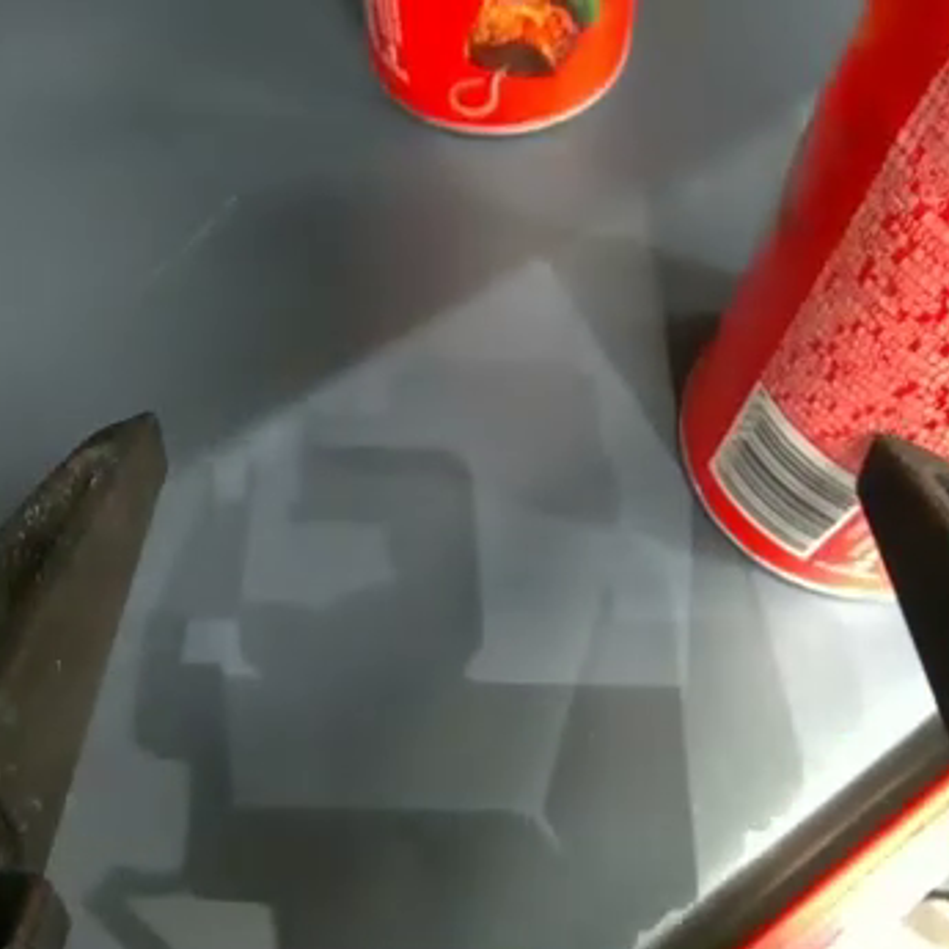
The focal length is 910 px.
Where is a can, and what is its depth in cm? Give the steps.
Position in the image: (499, 67)
Opposite edges: (375, 67), (620, 67)
Apparent size = 620 − 375 = 245 px
Actual size ≈ 5.9 cm
Depth = focal length × actual size ÷ apparent size = 910 × 5.9 ÷ 245 = 21.9 cm
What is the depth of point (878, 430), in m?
0.13
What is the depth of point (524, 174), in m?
0.21
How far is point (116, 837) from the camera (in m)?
0.15
